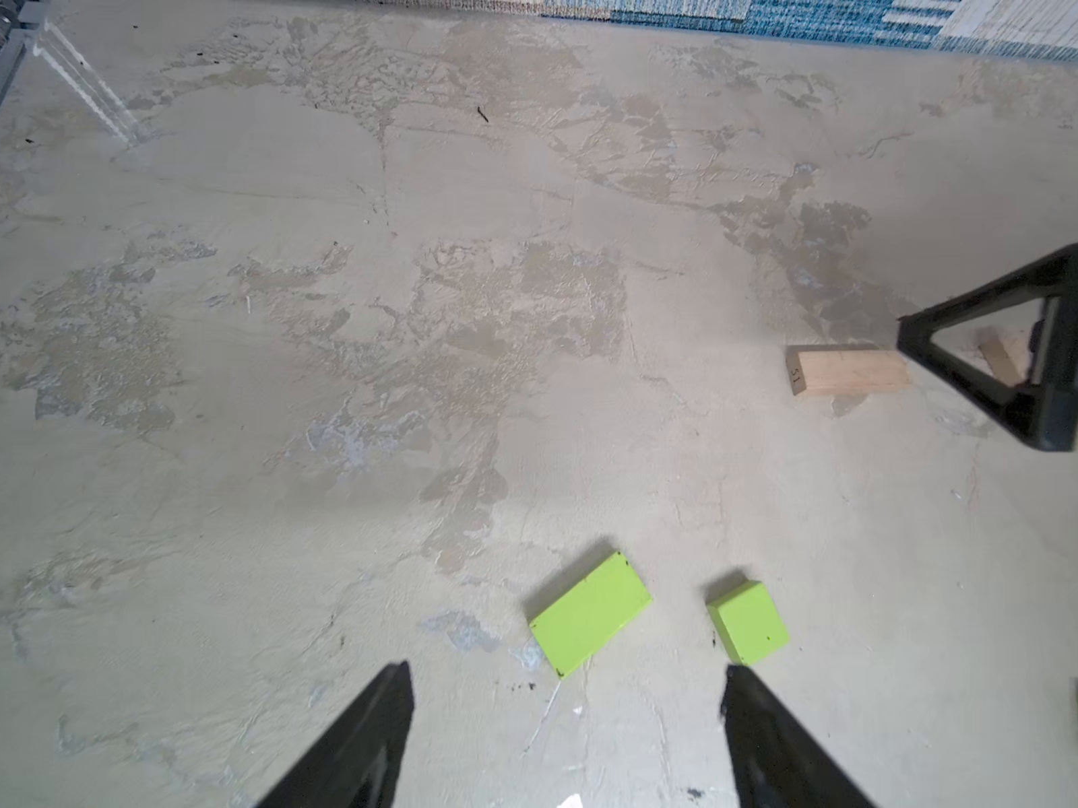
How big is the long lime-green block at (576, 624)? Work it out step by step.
Physical span ~ 5.9 cm
Edges: (544, 652), (637, 575)
Span in pixels = sqrt((637 - 544)**2 + (652 - 575)**2) = 121 px
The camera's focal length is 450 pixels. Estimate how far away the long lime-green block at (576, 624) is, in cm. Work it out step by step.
Distance from the camera = focal length * physical span / span in pixels = 450 * 5.9 / 121 = 21.9 cm
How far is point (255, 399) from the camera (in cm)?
26.5
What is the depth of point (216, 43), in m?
0.350
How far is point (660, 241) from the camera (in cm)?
33.2
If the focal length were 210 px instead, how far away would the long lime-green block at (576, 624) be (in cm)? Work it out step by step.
Distance from the camera = focal length * physical span / span in pixels = 210 * 5.9 / 121 = 10.2 cm
